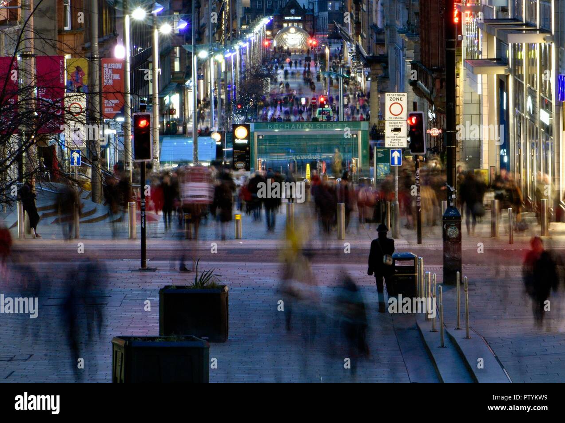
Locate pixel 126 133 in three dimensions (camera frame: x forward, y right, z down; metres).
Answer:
(16.42, -2.49, -1.26)

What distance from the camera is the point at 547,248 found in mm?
13551

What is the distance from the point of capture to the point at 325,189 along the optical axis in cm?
2691

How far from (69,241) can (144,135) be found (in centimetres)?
607

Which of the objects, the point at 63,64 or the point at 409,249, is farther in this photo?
the point at 409,249

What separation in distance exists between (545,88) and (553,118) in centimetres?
184

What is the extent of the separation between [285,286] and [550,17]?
17416 millimetres

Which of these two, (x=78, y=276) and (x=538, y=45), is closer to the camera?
(x=78, y=276)

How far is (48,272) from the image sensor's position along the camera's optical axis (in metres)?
18.7

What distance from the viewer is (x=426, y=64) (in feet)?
174

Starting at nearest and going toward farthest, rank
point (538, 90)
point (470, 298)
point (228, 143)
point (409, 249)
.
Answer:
point (470, 298)
point (409, 249)
point (538, 90)
point (228, 143)

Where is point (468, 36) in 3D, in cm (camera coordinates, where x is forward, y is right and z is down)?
(4442, 807, -761)

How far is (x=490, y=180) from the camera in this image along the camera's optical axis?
3554 cm

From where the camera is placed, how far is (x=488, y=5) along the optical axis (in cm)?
4014

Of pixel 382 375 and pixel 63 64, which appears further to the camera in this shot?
pixel 63 64

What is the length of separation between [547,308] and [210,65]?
5297cm

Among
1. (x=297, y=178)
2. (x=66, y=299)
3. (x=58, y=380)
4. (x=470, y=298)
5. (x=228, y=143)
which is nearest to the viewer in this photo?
(x=58, y=380)

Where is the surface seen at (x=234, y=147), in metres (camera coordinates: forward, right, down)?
(33.56, -1.56, -2.09)

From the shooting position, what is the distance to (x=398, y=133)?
1007 inches

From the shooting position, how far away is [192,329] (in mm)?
12991

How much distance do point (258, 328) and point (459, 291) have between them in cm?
280

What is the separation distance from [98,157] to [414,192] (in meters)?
16.7

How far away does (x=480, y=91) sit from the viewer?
42.1m
